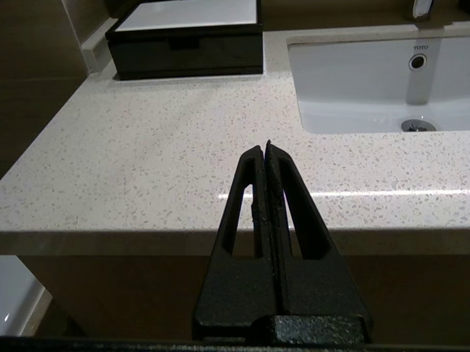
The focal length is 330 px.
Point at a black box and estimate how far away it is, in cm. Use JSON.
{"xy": [215, 48], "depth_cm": 46.1}
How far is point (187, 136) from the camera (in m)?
0.38
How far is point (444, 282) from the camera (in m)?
0.34
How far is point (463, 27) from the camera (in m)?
0.57
